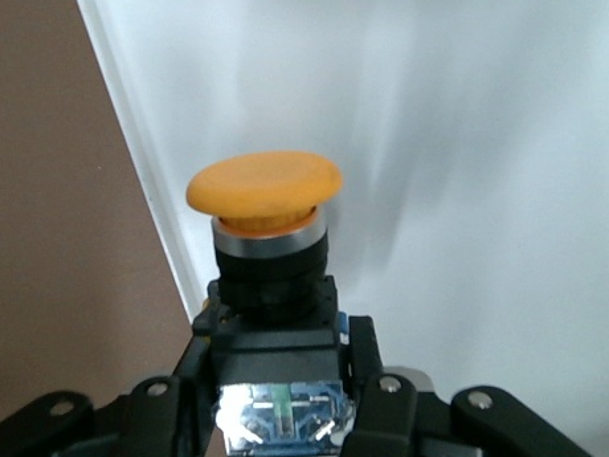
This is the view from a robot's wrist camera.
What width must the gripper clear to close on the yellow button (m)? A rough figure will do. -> 0.04
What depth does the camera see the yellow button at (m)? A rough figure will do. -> 0.14
